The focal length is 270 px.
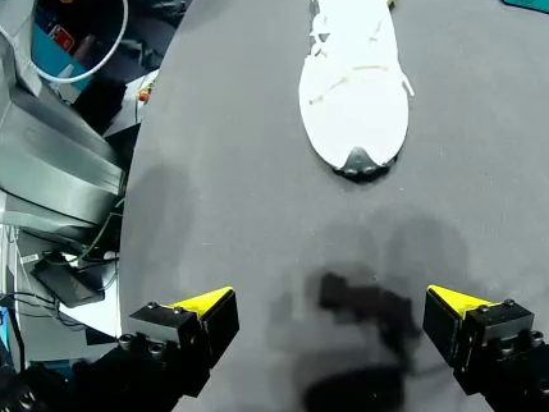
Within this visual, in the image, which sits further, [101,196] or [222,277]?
[101,196]

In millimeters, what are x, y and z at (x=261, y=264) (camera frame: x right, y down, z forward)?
(-13, 56, 259)

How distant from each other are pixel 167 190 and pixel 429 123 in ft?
1.029

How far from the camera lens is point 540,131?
181 mm

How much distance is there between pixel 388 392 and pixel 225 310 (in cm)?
18.9

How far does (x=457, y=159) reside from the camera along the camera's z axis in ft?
0.704

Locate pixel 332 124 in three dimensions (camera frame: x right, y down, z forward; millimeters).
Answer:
(45, -66, 208)

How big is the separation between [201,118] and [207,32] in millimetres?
199

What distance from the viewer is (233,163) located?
29.9 centimetres

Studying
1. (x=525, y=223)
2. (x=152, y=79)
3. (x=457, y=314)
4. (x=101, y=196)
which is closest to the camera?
(x=457, y=314)

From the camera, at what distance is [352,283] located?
225 mm

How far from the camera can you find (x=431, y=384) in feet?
0.571

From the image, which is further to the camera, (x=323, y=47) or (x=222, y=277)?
(x=222, y=277)

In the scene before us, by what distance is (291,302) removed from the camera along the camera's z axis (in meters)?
0.240

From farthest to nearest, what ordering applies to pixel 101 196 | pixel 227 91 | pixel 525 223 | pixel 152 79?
pixel 152 79 > pixel 101 196 > pixel 227 91 > pixel 525 223

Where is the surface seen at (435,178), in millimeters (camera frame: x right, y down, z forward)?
(148, -25, 219)

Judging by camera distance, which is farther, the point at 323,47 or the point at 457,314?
the point at 323,47

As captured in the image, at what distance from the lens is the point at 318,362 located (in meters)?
0.217

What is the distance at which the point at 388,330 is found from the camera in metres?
0.203

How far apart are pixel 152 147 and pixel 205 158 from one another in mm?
106

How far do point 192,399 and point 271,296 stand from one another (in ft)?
0.570

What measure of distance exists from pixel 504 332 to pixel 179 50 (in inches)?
21.16

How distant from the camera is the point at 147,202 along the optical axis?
0.335 meters
